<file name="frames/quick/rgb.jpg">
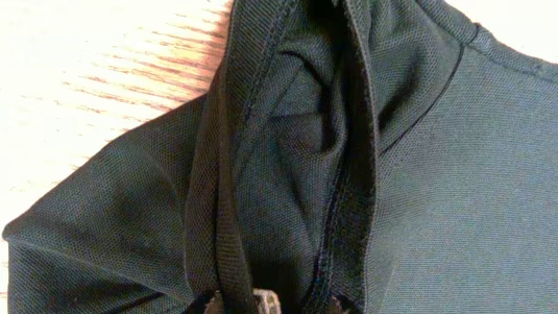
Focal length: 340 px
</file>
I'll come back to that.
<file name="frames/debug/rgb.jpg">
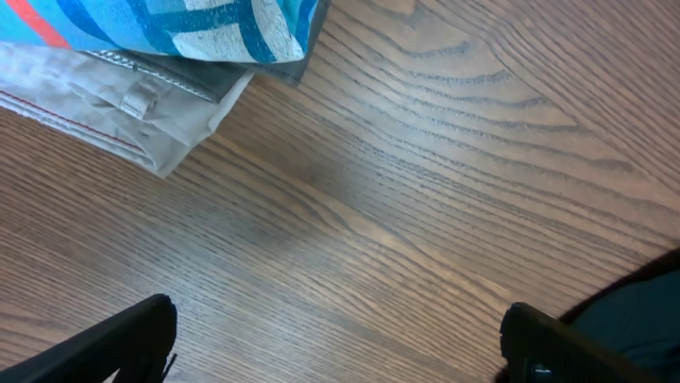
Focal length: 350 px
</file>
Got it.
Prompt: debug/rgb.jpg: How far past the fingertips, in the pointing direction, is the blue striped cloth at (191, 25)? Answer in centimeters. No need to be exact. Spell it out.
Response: six centimetres

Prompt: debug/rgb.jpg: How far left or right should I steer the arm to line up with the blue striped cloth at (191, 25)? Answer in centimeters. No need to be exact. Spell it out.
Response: left: five centimetres

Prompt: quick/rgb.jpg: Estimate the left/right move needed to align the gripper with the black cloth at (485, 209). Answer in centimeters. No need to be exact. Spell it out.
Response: right: eight centimetres

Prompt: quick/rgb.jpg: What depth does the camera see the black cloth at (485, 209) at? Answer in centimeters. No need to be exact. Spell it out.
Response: thirteen centimetres

